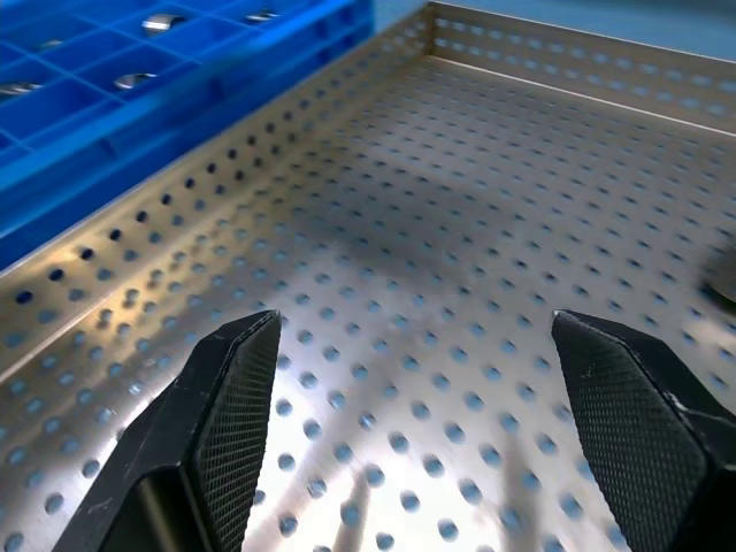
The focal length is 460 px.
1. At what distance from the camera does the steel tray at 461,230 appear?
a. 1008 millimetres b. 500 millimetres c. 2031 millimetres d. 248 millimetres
d.
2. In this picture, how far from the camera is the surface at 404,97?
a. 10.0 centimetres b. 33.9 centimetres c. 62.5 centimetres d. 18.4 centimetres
b.
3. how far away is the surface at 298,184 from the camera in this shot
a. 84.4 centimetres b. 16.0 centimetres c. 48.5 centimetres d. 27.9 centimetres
d.
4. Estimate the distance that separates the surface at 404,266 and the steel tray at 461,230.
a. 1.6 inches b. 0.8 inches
a.
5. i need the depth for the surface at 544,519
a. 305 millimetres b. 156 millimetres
b.
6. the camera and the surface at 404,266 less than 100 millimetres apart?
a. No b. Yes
a.
